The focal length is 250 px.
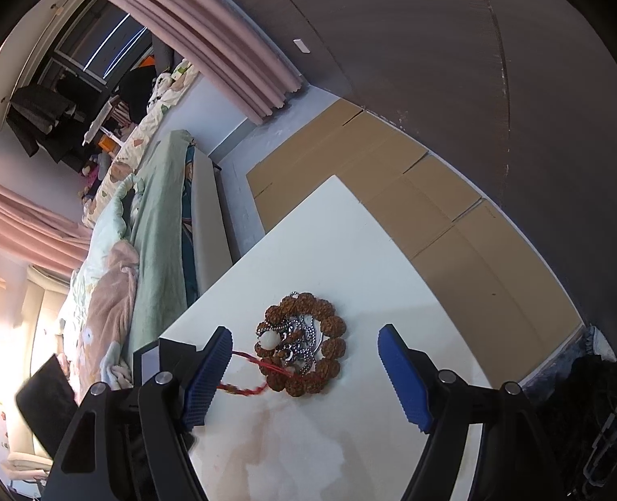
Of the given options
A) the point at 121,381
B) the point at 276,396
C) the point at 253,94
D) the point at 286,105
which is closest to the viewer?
the point at 276,396

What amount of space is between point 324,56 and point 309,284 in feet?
3.480

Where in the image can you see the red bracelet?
(247, 387)

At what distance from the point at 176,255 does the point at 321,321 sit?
603mm

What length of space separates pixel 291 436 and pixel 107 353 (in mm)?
498

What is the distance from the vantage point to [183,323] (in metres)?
0.346

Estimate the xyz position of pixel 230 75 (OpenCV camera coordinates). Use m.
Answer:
(-0.438, -1.011, 1.116)

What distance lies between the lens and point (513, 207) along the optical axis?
470mm

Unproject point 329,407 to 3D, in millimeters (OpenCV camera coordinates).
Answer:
(18, 133, 180)

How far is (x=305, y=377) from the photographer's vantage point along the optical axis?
7.52 inches

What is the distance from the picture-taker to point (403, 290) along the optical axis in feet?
0.616

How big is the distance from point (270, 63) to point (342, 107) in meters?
0.562

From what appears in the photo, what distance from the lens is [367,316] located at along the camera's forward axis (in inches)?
7.75

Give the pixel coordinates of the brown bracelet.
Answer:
(304, 341)

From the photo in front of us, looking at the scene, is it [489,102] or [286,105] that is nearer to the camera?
[489,102]

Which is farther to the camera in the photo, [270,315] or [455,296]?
[455,296]

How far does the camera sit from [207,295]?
13.15 inches

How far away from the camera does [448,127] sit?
535 mm

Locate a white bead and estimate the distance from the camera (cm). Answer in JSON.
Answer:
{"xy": [270, 340], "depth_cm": 20.2}

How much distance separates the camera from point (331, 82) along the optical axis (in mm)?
1071
